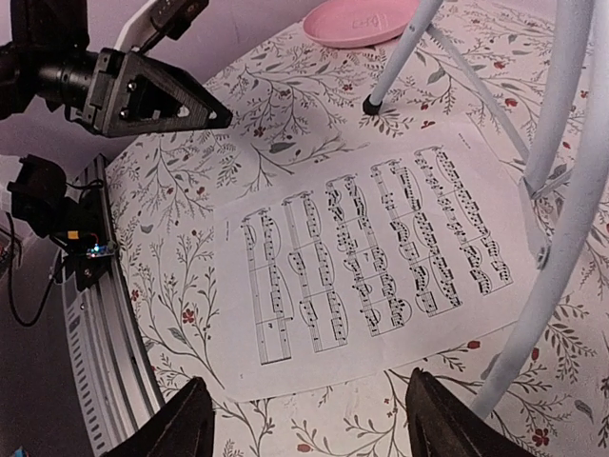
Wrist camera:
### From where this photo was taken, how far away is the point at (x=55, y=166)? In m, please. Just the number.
0.351

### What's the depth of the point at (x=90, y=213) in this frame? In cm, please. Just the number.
41.8

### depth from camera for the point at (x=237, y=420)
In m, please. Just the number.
0.233

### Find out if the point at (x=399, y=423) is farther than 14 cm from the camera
Yes

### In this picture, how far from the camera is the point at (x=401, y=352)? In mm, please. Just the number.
220

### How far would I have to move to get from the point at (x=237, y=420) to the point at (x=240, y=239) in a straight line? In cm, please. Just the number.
17.3

